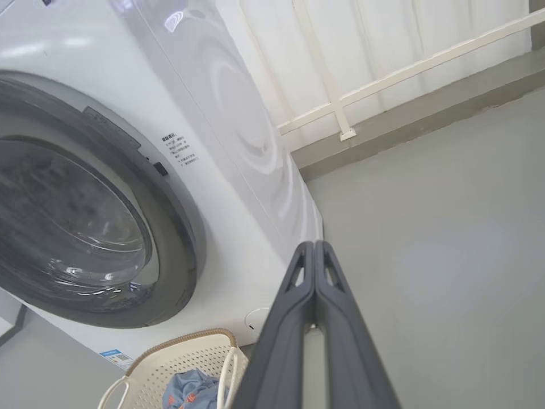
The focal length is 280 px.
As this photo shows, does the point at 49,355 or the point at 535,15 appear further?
the point at 49,355

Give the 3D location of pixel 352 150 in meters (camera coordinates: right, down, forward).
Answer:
(0.337, -0.229, 1.160)

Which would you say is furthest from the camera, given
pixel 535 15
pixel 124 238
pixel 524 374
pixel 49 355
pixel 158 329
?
pixel 49 355

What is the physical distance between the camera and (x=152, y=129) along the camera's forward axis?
377mm

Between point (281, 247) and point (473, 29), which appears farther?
point (473, 29)

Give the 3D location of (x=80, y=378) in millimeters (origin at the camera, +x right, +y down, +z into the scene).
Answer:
(-606, 548, 925)

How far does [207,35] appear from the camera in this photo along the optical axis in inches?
20.35

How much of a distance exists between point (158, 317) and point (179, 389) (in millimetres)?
143

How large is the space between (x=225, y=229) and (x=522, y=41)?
1.454 m

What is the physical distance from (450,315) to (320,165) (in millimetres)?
817

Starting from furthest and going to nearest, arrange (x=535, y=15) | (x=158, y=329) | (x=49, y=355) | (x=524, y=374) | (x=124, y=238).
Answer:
(x=49, y=355), (x=535, y=15), (x=158, y=329), (x=124, y=238), (x=524, y=374)

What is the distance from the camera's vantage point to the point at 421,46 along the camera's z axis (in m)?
1.014

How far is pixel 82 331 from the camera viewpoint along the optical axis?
2.237 feet

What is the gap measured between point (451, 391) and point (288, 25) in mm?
1194

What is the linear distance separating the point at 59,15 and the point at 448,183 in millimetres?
891

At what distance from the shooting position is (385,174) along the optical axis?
993 millimetres

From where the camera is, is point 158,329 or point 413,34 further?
point 413,34

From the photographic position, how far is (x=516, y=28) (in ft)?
2.985

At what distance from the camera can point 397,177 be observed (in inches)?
36.87

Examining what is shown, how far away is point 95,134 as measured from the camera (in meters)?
0.352

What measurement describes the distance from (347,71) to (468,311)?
0.987 metres

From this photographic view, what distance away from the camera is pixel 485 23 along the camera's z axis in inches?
37.26

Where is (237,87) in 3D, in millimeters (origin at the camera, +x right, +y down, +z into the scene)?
(-70, -235, 574)
